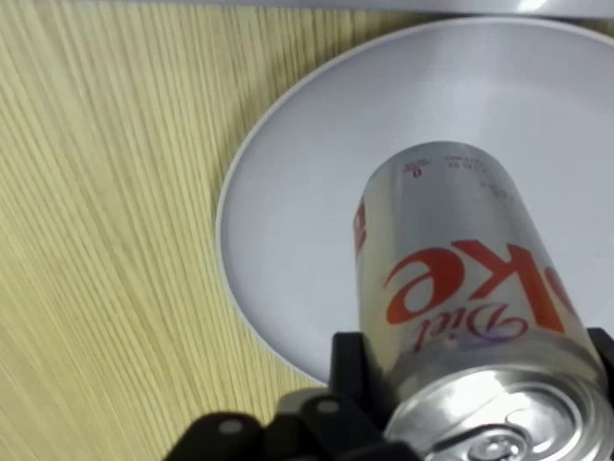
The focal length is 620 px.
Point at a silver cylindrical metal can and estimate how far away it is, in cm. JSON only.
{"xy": [472, 329], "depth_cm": 13.3}
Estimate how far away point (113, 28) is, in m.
0.27
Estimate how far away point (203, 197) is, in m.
0.33
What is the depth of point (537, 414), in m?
0.13
